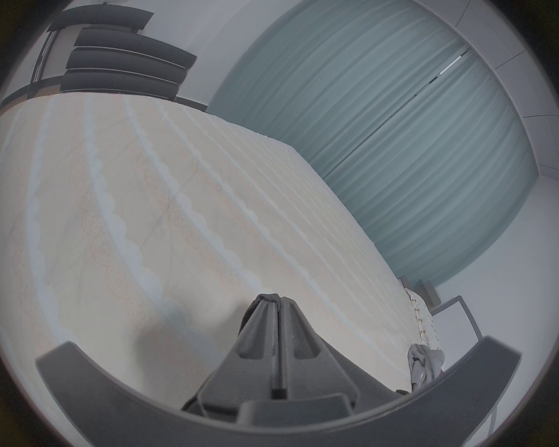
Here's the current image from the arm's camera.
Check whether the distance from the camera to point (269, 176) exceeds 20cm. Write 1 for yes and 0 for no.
1
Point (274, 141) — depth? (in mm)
757mm.
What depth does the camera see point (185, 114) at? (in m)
0.270m.
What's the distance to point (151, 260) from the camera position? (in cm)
9.5cm.
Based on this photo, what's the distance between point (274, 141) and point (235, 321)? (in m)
0.833m.
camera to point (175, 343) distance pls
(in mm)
73mm.
